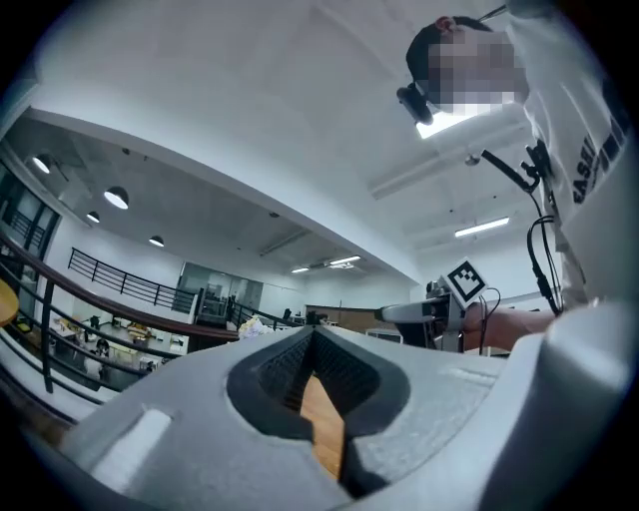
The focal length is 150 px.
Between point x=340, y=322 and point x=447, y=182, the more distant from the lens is point x=340, y=322.
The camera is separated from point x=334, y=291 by 6.21 m.
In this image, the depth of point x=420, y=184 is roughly 2.45 m.
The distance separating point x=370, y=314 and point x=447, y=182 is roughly 4.52 m.
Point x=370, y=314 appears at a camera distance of 4.92 m.
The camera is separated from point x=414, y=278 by 3.55 m.
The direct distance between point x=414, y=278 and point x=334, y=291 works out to 3.36 m.
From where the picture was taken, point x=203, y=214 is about 4.09 m away.
